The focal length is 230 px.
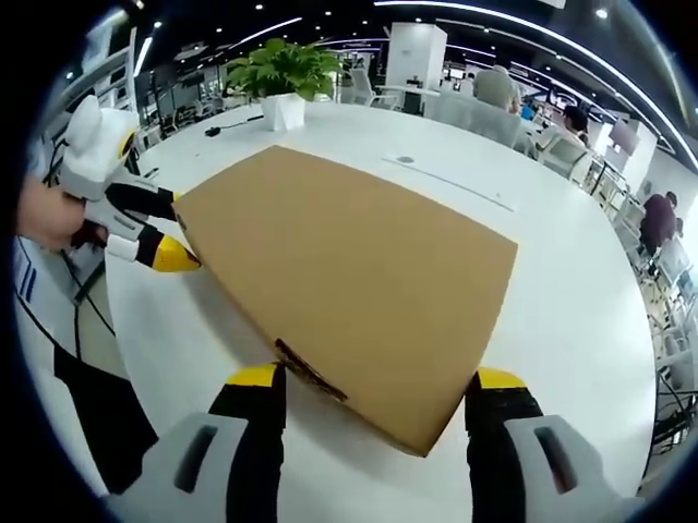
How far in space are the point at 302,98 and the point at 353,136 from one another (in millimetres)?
214

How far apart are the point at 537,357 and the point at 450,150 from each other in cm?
56.5

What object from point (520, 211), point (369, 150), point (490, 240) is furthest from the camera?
point (369, 150)

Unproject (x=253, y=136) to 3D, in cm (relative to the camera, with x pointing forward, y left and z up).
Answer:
(59.0, 36.4, 41.9)

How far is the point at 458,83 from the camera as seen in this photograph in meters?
3.725

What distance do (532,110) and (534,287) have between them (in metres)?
5.783

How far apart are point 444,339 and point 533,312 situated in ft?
0.671

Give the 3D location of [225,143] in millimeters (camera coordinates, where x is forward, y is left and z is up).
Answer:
(575, 468, 409)

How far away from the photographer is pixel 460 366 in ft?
0.301

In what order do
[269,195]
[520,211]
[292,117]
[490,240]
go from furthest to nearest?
[292,117], [520,211], [269,195], [490,240]

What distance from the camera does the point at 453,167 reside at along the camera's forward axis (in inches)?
18.39

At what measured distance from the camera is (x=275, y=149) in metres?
0.235

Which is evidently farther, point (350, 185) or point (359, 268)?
point (350, 185)

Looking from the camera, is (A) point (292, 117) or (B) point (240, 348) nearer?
(B) point (240, 348)

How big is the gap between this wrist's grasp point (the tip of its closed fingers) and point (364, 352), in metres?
0.038

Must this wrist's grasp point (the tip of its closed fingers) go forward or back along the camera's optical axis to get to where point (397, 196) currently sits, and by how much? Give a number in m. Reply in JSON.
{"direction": "forward", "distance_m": 0.043}

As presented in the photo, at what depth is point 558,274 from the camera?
0.265m

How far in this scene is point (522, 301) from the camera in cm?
23.0

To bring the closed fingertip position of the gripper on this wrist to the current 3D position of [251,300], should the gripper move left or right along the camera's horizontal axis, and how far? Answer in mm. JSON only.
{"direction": "left", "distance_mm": 73}

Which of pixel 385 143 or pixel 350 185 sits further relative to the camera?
pixel 385 143

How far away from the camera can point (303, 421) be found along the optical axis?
14.4cm

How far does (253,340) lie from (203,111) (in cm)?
561.7

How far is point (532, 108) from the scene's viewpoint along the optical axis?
3.171m

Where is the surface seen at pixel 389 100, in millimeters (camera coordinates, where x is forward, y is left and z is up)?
(2285, -290, 2041)

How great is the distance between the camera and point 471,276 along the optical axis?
12.3 centimetres

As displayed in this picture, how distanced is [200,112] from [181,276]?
549.8 cm

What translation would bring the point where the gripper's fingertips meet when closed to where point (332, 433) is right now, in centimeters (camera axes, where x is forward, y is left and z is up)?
(1.2, 3.7, -7.2)
